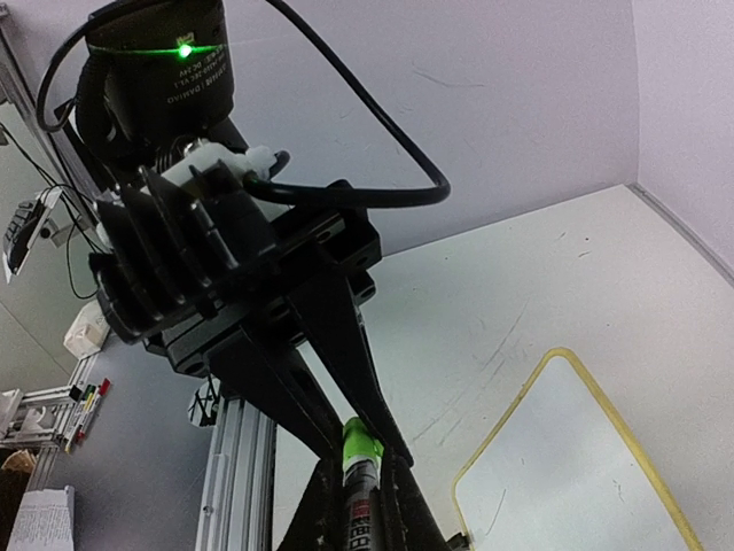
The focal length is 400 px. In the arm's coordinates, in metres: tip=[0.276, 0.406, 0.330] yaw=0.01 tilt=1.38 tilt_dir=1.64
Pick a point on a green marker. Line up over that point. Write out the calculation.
Green marker: at (360, 479)
Going straight down, the gripper lands: below the picture
Gap right in the picture ≈ 0.002 m
Gap up in the picture ≈ -0.007 m (measured parallel to the ground, though from here the point appears above the landing spot)
Picture right, in the arm's axes = (cos(yaw), sin(yaw)) = (cos(0.01), sin(0.01)) = (1.000, 0.010)
Picture up, in the arm's axes = (-sin(yaw), cos(yaw)) = (-0.010, 1.000)
Move = gap right × picture right + gap up × picture up = 0.002 × (1.000, 0.010) + (-0.007) × (-0.010, 1.000) = (0.002, -0.007) m
Target = tip + move = (0.276, 0.406) + (0.002, -0.007) = (0.278, 0.399) m
Length of the move = √(0.002² + (-0.007)²) = 0.007 m
Lined up before moving (within 0.02 m)? 0.007 < 0.02, so yes
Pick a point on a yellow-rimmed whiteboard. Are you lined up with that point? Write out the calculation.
Yellow-rimmed whiteboard: at (562, 479)
Going straight down, the gripper lands: below the picture
Gap right in the picture ≈ 0.088 m
Gap up in the picture ≈ 0.047 m
Picture right, in the arm's axes = (cos(yaw), sin(yaw)) = (cos(0.01), sin(0.01)) = (1.000, 0.010)
Picture up, in the arm's axes = (-sin(yaw), cos(yaw)) = (-0.010, 1.000)
Move = gap right × picture right + gap up × picture up = 0.088 × (1.000, 0.010) + 0.047 × (-0.010, 1.000) = (0.088, 0.048) m
Target = tip + move = (0.276, 0.406) + (0.088, 0.048) = (0.364, 0.454) m
Length of the move = √(0.088² + 0.048²) = 0.100 m
Lined up (within 0.02 m)? 0.100 ≥ 0.02, so no
